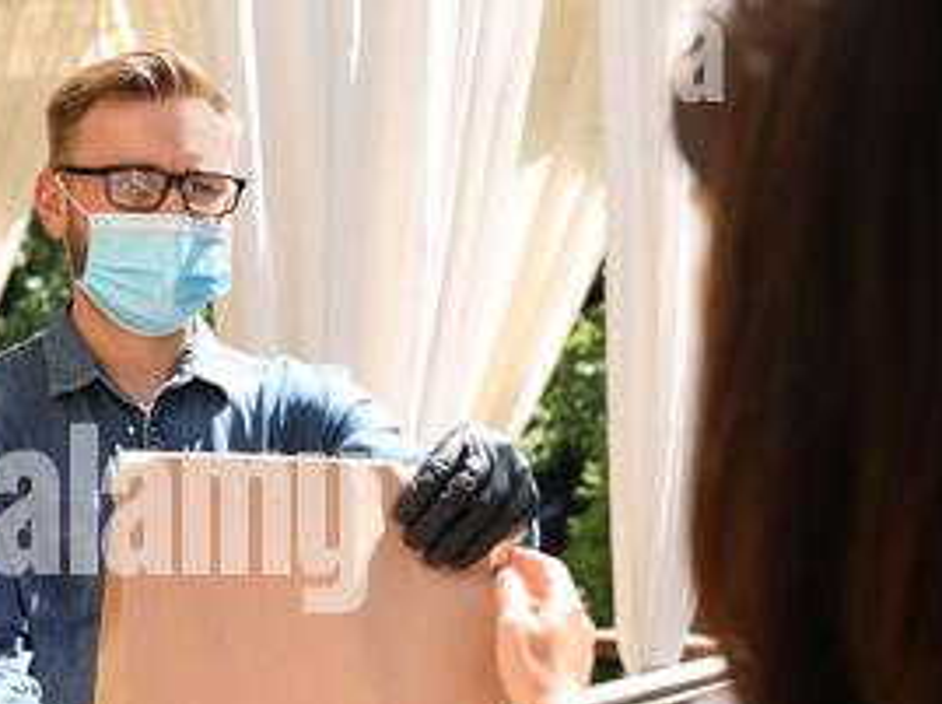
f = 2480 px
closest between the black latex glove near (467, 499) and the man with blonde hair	The black latex glove.
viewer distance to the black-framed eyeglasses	2.00 m.
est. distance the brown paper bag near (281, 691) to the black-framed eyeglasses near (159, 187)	0.57 m.
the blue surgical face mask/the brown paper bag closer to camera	The brown paper bag.
